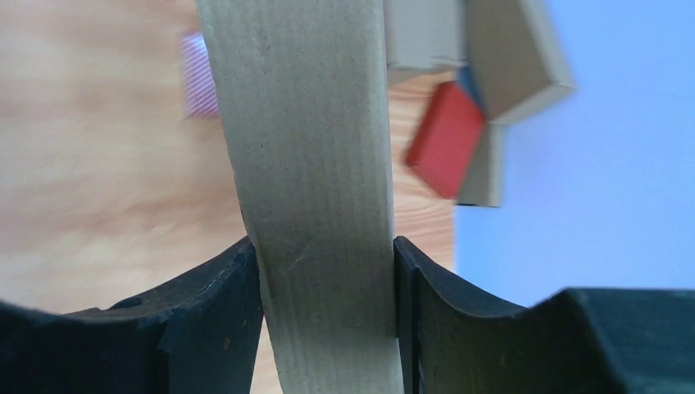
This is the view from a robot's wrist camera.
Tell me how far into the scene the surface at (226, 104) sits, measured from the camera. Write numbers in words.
ten centimetres
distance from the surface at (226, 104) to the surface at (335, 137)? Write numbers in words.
three centimetres
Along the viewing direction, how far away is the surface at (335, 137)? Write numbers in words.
ten centimetres
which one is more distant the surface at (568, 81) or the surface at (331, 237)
the surface at (568, 81)
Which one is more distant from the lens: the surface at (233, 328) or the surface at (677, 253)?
the surface at (677, 253)
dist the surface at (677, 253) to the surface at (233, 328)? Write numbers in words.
forty-five centimetres
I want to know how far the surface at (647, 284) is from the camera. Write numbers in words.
thirty-seven centimetres
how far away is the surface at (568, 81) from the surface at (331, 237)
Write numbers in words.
forty-three centimetres
